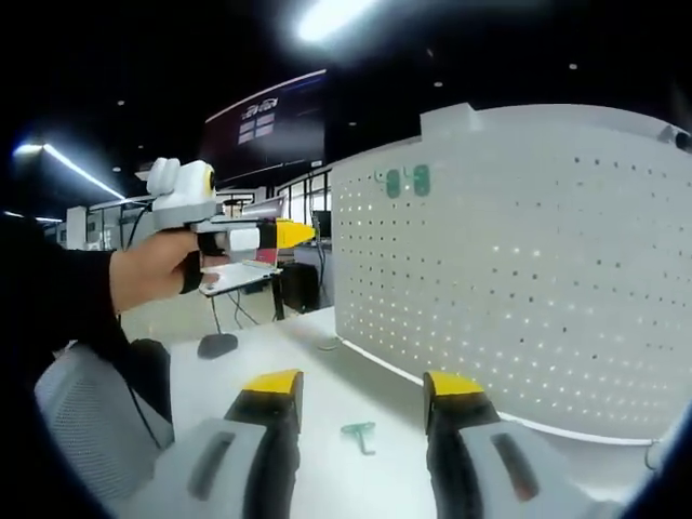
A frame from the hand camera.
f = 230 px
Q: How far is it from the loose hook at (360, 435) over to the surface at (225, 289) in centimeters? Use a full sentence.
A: The real-world distance between the loose hook at (360, 435) and the surface at (225, 289) is approximately 50.2 cm.
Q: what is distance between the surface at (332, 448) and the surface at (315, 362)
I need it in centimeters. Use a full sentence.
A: A string stretched from the surface at (332, 448) to the surface at (315, 362) would measure 20.5 cm.
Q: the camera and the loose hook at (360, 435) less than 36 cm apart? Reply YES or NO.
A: YES
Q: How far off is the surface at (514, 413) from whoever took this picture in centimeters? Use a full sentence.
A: The depth of the surface at (514, 413) is 20.9 cm.
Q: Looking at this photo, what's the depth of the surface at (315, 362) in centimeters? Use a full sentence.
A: Relative to the camera, the surface at (315, 362) sits at a depth of 40.5 cm.
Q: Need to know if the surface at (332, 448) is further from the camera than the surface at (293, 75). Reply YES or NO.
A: NO
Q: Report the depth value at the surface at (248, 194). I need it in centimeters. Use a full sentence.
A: From the lens, the surface at (248, 194) is about 536.3 cm away.
